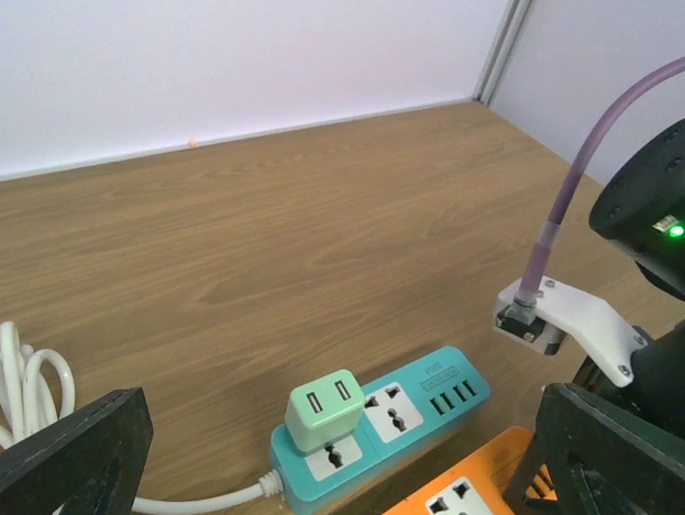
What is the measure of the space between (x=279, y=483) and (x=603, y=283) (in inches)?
15.51

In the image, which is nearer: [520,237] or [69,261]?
[69,261]

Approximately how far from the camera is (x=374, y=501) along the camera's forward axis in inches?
10.88

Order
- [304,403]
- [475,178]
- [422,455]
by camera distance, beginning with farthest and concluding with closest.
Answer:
1. [475,178]
2. [422,455]
3. [304,403]

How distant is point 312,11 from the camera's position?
512 mm

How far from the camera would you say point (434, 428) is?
0.941ft

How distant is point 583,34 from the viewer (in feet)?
2.043

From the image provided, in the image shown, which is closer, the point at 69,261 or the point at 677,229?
the point at 677,229

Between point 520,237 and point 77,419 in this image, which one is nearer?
point 77,419

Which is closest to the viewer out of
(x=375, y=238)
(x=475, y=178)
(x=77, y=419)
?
(x=77, y=419)

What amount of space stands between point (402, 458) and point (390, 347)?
0.093 metres

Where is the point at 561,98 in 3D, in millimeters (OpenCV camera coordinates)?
(345, -250, 676)

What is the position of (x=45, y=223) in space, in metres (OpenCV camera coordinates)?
(-0.276, -0.031, 0.396)

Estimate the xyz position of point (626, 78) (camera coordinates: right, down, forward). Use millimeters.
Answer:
(390, -246, 590)

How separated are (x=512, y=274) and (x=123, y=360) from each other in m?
0.370

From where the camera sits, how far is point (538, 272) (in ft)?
0.741

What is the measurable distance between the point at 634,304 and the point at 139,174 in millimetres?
546

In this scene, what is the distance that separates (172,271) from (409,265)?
22.5cm

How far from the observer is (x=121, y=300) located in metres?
0.352

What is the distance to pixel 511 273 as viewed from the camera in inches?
17.76

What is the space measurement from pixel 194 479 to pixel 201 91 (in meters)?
0.415

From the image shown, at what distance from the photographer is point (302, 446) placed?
0.246 meters

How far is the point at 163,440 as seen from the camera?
282 millimetres
